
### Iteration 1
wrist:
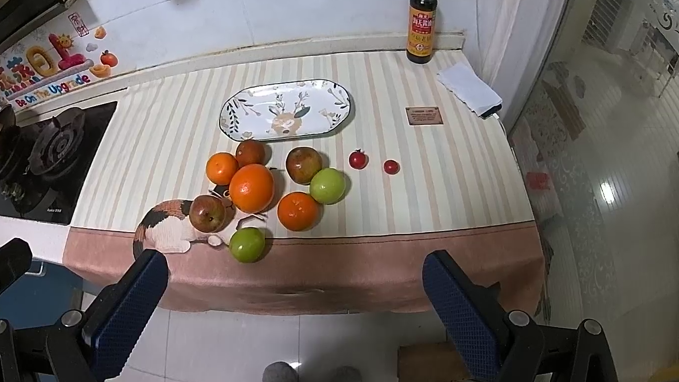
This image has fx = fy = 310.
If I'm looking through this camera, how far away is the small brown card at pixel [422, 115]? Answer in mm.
592

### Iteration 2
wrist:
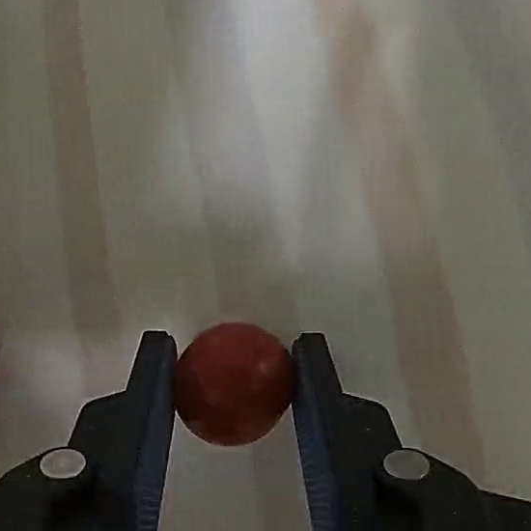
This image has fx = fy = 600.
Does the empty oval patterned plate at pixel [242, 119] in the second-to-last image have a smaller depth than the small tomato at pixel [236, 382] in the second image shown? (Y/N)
N
